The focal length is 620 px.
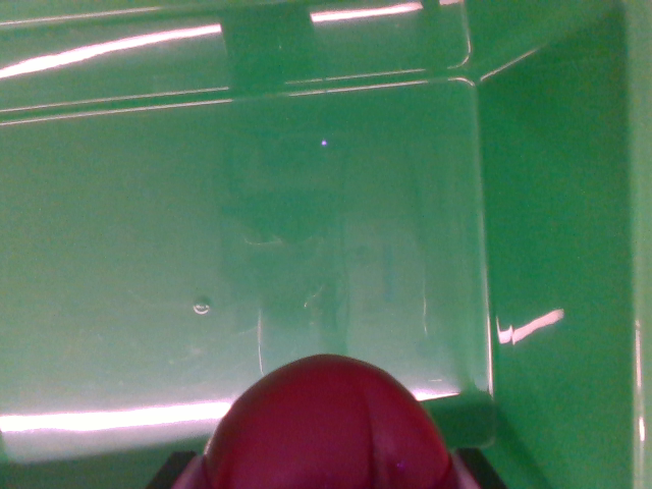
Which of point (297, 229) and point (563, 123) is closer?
point (563, 123)

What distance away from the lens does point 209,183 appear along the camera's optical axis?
34.9 cm

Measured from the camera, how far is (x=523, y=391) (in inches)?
14.03

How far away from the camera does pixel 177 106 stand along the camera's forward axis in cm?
34.0

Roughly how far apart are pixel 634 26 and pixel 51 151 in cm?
28.5

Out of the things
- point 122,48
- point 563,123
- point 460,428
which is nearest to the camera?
point 563,123

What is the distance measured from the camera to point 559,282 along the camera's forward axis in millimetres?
303

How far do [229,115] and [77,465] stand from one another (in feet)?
0.74

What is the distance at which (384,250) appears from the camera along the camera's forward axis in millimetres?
364

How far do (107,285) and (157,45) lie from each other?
135 millimetres

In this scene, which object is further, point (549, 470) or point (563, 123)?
point (549, 470)

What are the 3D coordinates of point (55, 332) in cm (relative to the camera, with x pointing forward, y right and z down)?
(35.8, -15.7, 4.6)

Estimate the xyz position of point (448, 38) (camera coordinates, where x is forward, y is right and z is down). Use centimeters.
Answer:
(34.4, 6.5, -11.7)

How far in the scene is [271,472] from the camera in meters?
0.12

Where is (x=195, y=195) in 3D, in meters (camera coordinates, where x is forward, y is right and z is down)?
(0.350, -0.076, -0.032)

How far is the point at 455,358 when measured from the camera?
0.38 metres

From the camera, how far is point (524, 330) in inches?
13.55

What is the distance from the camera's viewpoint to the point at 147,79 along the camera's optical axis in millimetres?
336

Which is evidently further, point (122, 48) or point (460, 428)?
point (460, 428)

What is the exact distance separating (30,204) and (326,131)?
0.548 feet

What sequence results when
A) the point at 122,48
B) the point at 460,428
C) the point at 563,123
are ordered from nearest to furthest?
1. the point at 563,123
2. the point at 122,48
3. the point at 460,428

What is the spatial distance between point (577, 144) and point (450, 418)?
0.625ft
